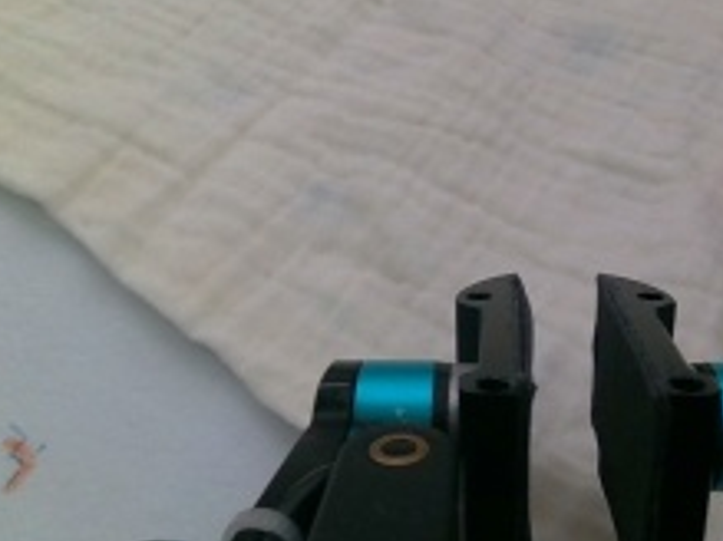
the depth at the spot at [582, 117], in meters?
Approximately 0.172 m.

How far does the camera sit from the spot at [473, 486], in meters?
That's 0.075 m.

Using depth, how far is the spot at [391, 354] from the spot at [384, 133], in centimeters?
~6.1 cm

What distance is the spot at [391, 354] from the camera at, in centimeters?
Depth: 14.4 cm.

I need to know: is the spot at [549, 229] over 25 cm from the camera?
no

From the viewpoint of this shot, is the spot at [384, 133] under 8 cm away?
no

